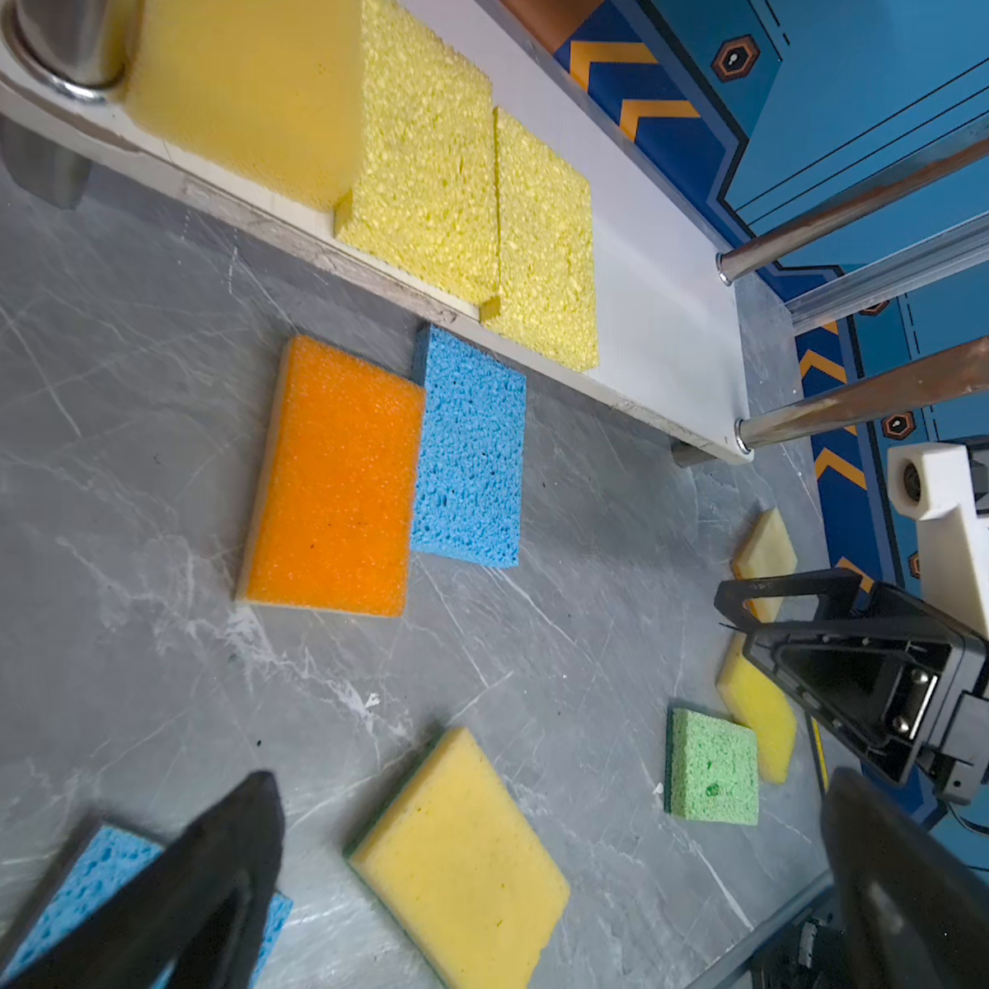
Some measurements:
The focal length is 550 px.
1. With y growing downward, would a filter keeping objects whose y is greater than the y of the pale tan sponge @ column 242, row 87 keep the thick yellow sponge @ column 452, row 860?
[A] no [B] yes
B
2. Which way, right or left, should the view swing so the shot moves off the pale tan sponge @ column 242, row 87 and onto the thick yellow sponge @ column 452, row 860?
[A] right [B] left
A
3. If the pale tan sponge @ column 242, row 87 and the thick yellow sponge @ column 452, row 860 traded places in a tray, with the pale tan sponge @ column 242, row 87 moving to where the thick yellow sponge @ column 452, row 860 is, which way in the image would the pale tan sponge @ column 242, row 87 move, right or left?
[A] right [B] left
A
